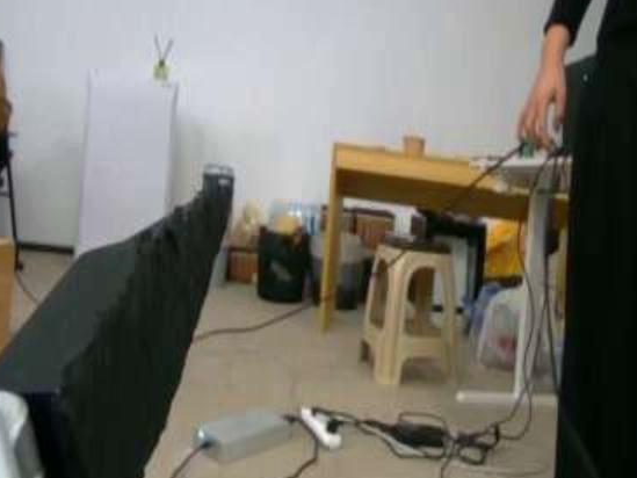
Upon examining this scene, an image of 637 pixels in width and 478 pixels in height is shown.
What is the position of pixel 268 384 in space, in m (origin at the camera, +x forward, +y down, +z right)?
(2.203, 0.408, -0.174)

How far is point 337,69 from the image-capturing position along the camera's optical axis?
14.474ft

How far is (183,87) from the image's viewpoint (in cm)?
434.1

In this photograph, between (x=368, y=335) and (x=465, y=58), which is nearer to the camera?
(x=368, y=335)

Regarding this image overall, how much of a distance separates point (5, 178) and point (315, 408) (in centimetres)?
264.2

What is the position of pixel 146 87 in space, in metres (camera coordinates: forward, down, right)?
(3.990, -0.766, -1.118)

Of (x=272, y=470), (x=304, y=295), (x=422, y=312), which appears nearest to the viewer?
(x=272, y=470)

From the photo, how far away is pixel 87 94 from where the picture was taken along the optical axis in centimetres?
392.4

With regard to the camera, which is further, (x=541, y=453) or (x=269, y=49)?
(x=269, y=49)

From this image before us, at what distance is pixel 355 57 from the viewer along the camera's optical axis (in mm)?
4420

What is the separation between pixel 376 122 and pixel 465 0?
1073mm

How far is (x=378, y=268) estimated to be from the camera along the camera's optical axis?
100.22 inches

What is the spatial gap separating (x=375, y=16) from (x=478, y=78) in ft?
3.045

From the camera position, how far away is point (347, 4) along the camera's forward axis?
173.17 inches

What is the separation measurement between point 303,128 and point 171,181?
3.274 ft

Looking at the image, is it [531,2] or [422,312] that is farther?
[531,2]

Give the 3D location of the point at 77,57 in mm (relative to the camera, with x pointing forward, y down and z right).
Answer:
(4279, -969, -1665)

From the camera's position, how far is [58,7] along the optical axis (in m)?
4.254

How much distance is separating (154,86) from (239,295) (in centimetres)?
122.3

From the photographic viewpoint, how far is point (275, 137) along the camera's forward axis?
4.403 metres

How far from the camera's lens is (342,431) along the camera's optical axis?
1840 millimetres

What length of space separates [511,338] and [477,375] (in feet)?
0.851

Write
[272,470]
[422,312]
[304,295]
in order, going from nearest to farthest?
[272,470]
[422,312]
[304,295]
